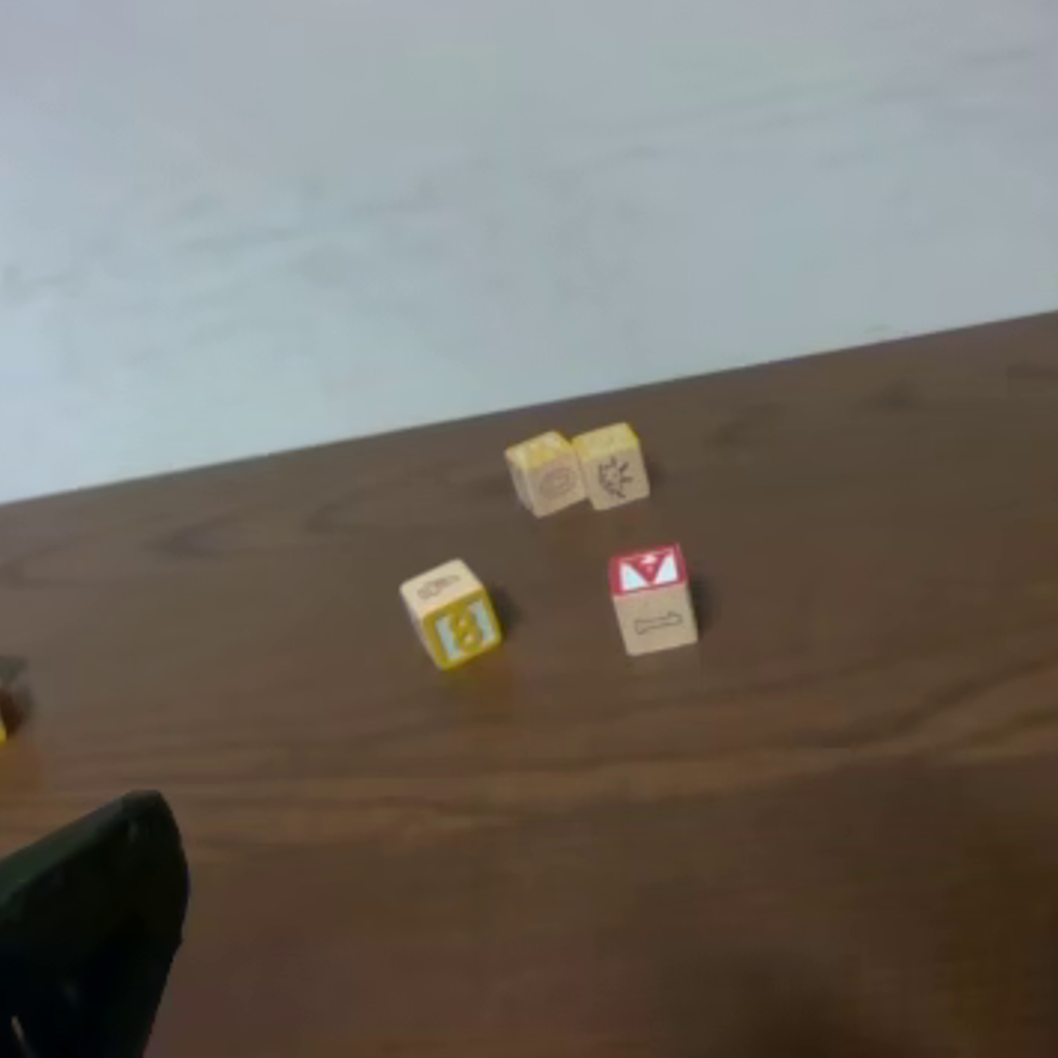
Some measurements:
The distance between the lens and the red-faced cube near (645, 570) is 38.0 centimeters.
The 3D distance between the red-faced cube near (645, 570) and the blue-and-yellow printed cube near (448, 600) comes to 8.2 centimeters.
The estimated width of the blue-and-yellow printed cube near (448, 600) is 3.1 centimeters.
